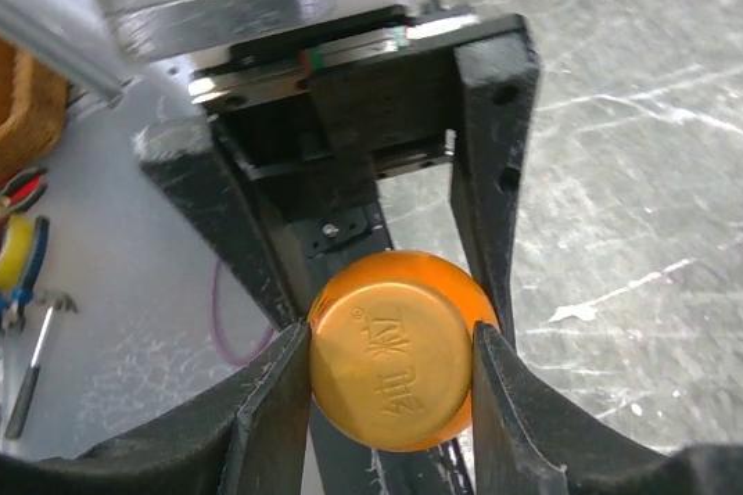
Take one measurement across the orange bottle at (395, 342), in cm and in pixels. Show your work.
True size: about 4.9 cm
Edges: (367, 445), (421, 253)
Size in the image = sqrt((421 - 367)^2 + (445 - 253)^2) = 199 px
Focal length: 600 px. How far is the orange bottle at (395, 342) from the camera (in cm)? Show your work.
Distance from the camera = focal length * true size / size in the image = 600 * 4.9 / 199 = 14.8 cm
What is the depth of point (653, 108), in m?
0.491
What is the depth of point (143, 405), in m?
0.601
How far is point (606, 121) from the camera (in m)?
0.504
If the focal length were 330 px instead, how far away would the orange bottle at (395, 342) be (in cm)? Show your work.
Distance from the camera = focal length * true size / size in the image = 330 * 4.9 / 199 = 8.1 cm
